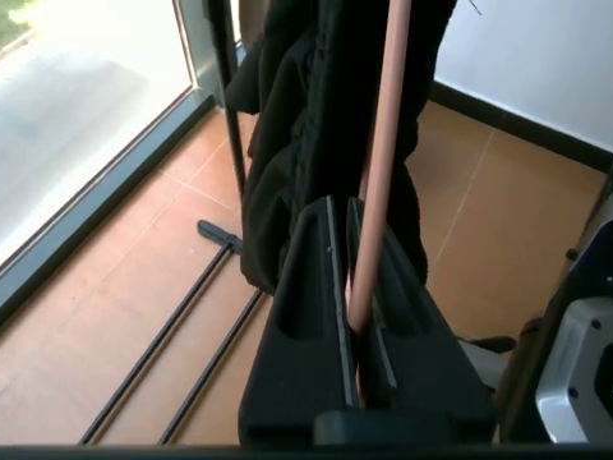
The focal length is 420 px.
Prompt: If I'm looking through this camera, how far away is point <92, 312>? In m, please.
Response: The camera is separated from point <92, 312> by 1.15 metres.

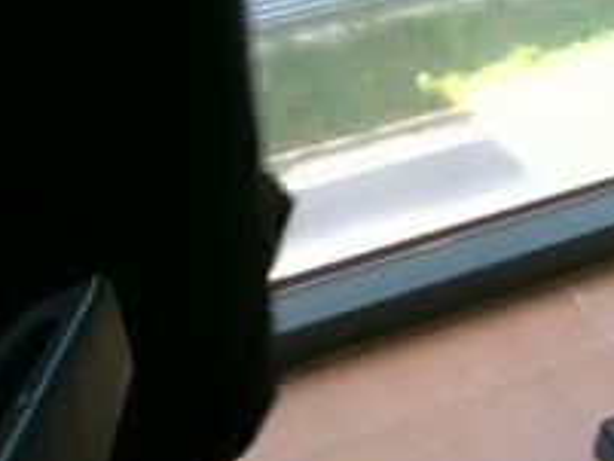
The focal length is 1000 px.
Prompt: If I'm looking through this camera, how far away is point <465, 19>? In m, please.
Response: The camera is separated from point <465, 19> by 1.30 metres.

